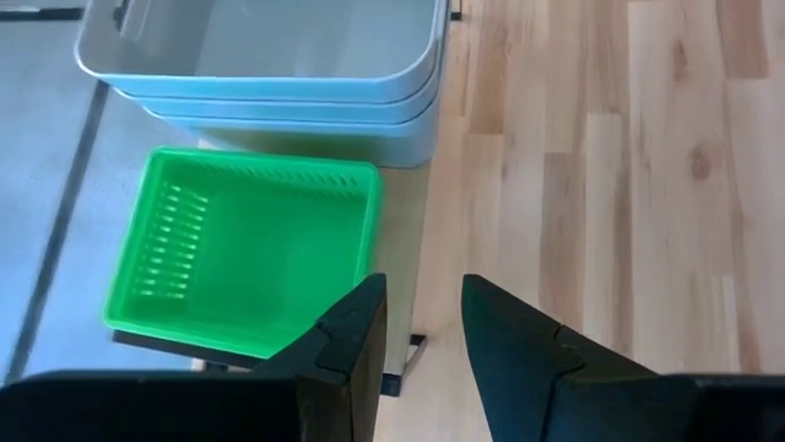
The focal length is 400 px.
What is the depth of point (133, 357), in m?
1.332
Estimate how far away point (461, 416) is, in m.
0.385
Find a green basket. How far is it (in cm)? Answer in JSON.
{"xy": [245, 251], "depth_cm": 29.6}
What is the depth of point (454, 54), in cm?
48.3
